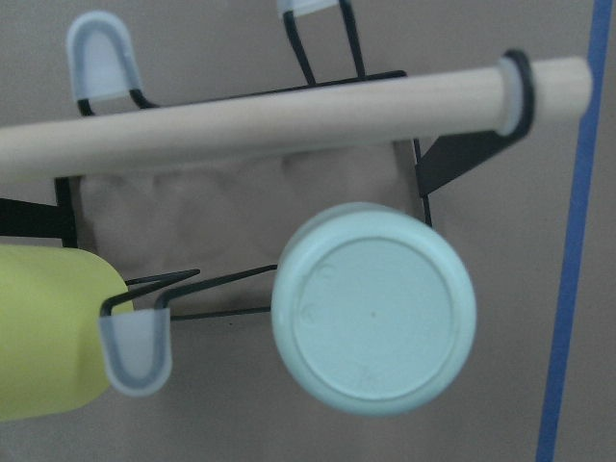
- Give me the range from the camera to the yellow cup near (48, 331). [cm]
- 14.9 cm
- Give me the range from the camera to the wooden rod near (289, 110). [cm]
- 10.3 cm
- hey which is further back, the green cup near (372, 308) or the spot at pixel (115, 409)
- the spot at pixel (115, 409)
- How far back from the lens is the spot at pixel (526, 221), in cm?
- 27.2 cm
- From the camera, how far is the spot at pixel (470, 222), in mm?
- 275 mm
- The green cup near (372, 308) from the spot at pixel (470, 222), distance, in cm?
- 17.7 cm
